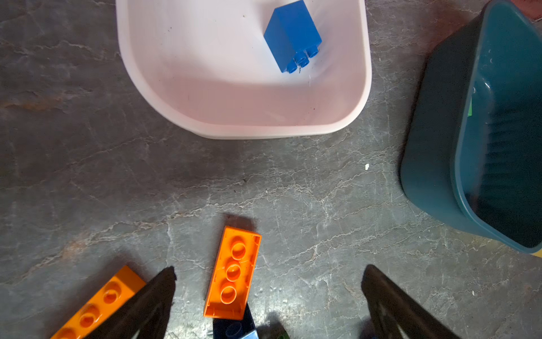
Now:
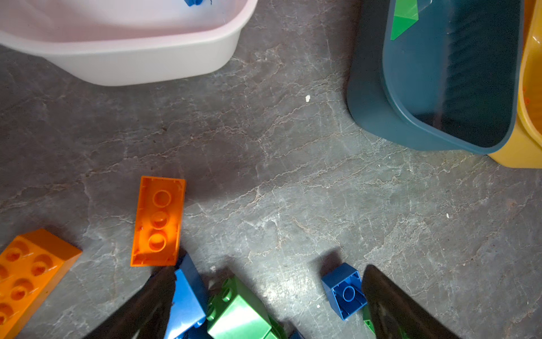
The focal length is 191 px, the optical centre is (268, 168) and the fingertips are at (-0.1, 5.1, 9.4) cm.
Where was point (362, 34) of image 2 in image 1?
[422, 119]
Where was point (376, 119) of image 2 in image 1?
[430, 200]
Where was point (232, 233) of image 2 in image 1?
[288, 289]
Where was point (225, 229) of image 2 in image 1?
[283, 284]
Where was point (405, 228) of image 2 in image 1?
[436, 301]
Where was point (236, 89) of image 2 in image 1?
[309, 151]
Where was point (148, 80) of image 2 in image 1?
[243, 138]
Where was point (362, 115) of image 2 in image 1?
[416, 193]
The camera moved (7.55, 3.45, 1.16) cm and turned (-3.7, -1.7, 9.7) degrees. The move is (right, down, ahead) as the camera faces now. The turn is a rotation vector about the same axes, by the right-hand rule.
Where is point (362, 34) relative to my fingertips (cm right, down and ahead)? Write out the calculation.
In image 1: (422, 119)
Lens distortion: small
Without the rotation = (422, 119) rotated by (3.7, 1.7, -9.7) degrees = (423, 77)
Disparity in x = 423 - 362 = 61 px
Pixels from centre = 423 - 268 = 155 px
Depth = (focal length · move right - pixels from centre · move ahead) / disparity = (191 · 7.55 - 155 · 1.16) / 61 = (1442.05 - 179.8) / 61 = 1262.25 / 61 = 20.7 cm
Right of the camera ≈ 10.1 cm
Down from the camera ≈ -13.6 cm
From the fingertips = (right, down, depth) - fingertips = (10.1, -13.6, 20.7) - (-0.1, 5.1, 9.4) = (10.2, -18.7, 11.3) cm
Would the fingertips close on that exact spot? no
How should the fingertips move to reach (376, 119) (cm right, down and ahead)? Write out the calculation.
In image 1: (430, 200)
Lens distortion: small
Without the rotation = (430, 200) rotated by (3.7, 1.7, -9.7) degrees = (441, 159)
Disparity in x = 441 - 376 = 65 px
Pixels from centre = 441 - 268 = 173 px
Depth = (focal length · move right - pixels from centre · move ahead) / disparity = (191 · 7.55 - 173 · 1.16) / 65 = (1442.05 - 200.68) / 65 = 1241.37 / 65 = 19.1 cm
Right of the camera ≈ 10.7 cm
Down from the camera ≈ -4.6 cm
From the fingertips = (right, down, depth) - fingertips = (10.7, -4.6, 19.1) - (-0.1, 5.1, 9.4) = (10.8, -9.7, 9.7) cm
Would the fingertips close on that exact spot? no
